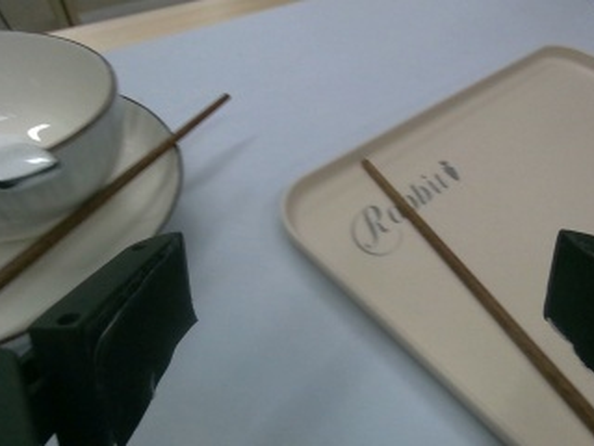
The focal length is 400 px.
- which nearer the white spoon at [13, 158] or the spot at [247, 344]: white spoon at [13, 158]
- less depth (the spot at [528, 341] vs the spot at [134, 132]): spot at [528, 341]
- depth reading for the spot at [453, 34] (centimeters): 41.1
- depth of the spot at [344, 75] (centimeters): 34.1
